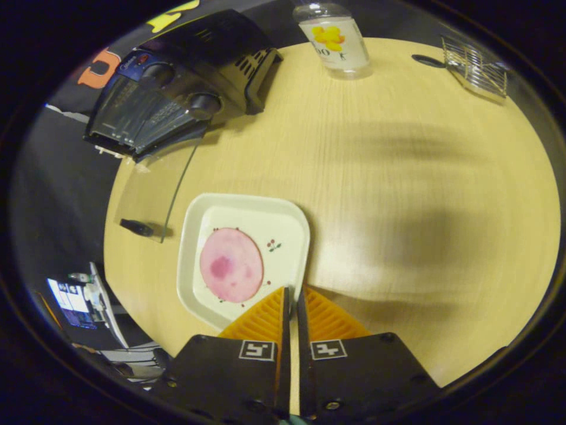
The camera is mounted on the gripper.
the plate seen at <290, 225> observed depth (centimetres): 16.2
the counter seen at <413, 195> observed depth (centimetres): 12.4
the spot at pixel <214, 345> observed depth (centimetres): 6.1
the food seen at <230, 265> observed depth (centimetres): 17.7
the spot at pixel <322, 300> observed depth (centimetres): 11.9
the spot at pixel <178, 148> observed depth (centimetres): 29.0
